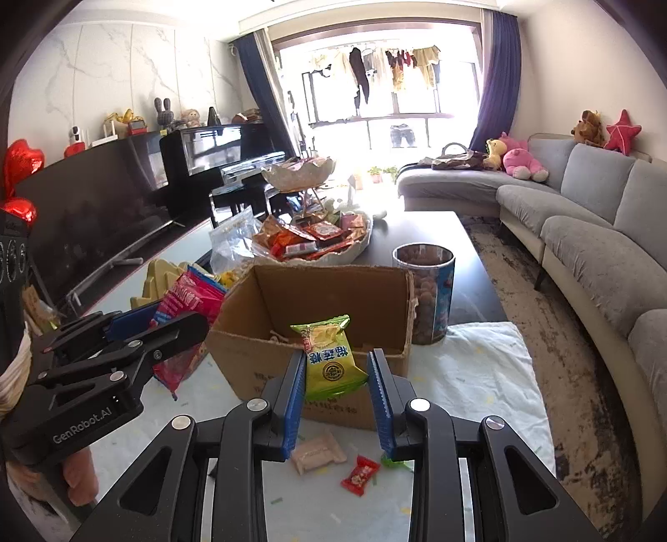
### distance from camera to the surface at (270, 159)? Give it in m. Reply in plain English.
The z-distance from the camera to the surface at (270, 159) is 2.06 m.

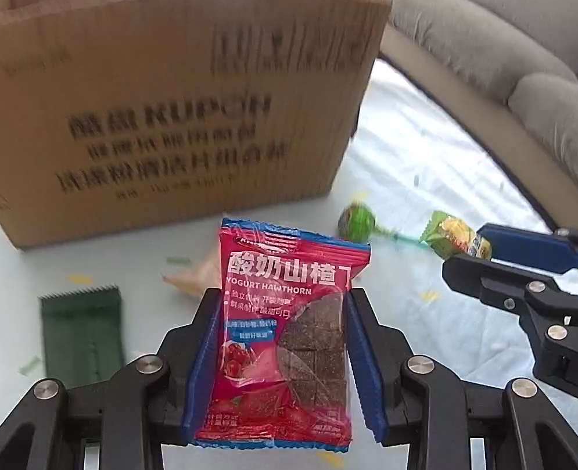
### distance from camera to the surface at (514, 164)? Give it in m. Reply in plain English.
The z-distance from the camera to the surface at (514, 164) is 0.79 m.

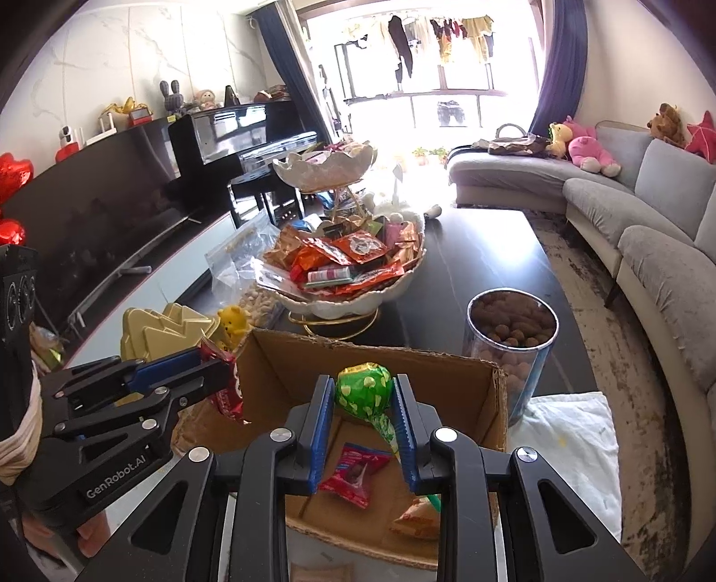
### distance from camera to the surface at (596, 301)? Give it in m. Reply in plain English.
The z-distance from the camera to the surface at (596, 301) is 0.90 m.

